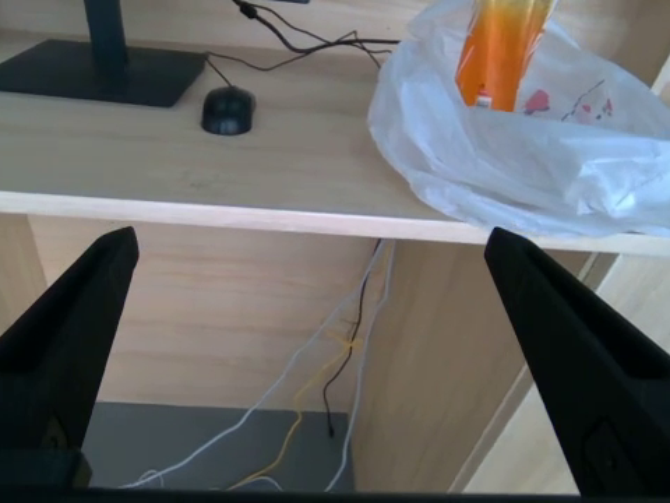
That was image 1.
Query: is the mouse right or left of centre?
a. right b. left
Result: b
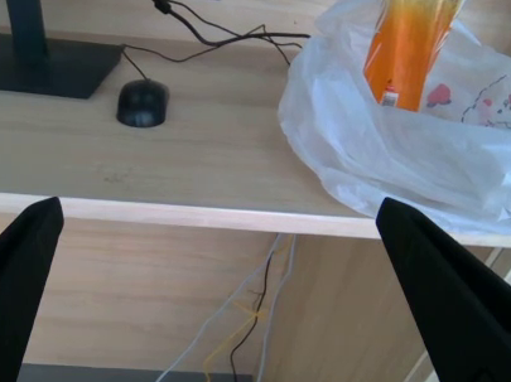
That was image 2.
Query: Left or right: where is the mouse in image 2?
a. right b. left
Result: b
